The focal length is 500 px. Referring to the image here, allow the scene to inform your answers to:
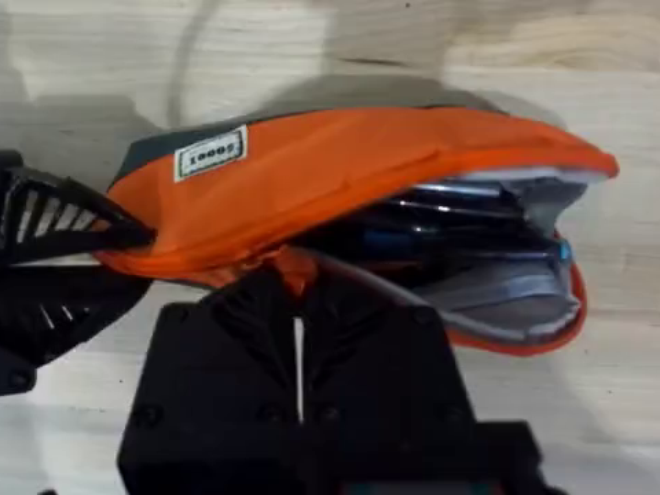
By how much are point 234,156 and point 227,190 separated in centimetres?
2.0

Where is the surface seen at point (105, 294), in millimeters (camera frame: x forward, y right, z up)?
(194, -89, -19)

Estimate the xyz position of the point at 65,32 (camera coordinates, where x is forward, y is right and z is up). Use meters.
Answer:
(0.244, -0.134, 0.109)

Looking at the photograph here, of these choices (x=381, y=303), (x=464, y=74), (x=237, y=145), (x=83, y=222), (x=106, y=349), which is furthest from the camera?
(x=106, y=349)

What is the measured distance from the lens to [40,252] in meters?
0.180

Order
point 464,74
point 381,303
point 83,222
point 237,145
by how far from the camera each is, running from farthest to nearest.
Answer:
point 464,74 > point 237,145 > point 83,222 > point 381,303

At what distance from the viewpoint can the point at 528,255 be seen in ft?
0.803

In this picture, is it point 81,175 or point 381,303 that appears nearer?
point 381,303

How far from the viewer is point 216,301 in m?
0.169

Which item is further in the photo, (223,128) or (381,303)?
(223,128)

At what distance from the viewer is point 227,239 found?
19.4 cm

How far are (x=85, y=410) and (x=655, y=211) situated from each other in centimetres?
36.6

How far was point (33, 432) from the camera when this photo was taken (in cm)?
33.5

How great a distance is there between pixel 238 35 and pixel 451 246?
14.8 centimetres

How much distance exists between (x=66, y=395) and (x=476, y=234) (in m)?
0.277

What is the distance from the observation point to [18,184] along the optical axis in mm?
166

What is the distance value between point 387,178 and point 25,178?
0.422ft

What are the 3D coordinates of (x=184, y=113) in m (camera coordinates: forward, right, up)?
(0.260, -0.077, 0.071)

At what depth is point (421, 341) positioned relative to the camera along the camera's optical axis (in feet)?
0.516

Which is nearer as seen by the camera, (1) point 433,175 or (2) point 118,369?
(1) point 433,175

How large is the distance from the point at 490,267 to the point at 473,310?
24 millimetres

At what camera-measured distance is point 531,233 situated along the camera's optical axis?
24.7 centimetres

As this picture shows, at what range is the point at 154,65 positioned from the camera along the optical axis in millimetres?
251
